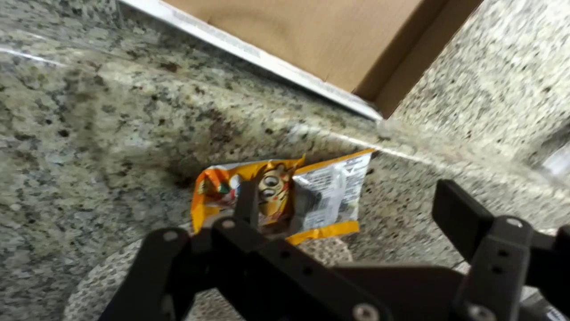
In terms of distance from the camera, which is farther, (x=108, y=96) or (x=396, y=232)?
(x=396, y=232)

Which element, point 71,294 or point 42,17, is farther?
point 71,294

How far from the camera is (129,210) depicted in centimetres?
29.1

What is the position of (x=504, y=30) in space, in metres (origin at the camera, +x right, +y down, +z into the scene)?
(0.289, -0.174, 0.435)

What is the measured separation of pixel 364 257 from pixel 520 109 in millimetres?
370

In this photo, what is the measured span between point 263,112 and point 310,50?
0.473 feet

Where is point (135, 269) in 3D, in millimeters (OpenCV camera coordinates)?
(-43, 30, 92)

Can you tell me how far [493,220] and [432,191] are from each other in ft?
0.950

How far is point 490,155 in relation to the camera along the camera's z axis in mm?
545

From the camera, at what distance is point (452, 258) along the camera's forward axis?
520mm

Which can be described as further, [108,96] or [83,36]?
[83,36]

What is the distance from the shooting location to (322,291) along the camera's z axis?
0.076m

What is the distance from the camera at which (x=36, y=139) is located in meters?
0.233

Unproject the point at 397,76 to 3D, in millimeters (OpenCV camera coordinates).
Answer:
(141, -108, 416)

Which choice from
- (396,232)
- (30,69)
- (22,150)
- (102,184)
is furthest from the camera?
(396,232)

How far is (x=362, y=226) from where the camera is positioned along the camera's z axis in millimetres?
399

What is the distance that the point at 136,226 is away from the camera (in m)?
0.304

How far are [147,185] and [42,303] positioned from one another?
0.189 m

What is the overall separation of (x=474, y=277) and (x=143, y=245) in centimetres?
9.4

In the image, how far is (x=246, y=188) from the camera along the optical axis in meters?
0.145

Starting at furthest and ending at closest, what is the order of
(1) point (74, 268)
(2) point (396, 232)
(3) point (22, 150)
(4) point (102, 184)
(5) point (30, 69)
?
1. (2) point (396, 232)
2. (1) point (74, 268)
3. (4) point (102, 184)
4. (3) point (22, 150)
5. (5) point (30, 69)

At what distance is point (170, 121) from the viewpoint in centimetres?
25.0

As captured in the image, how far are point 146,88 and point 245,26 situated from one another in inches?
6.00
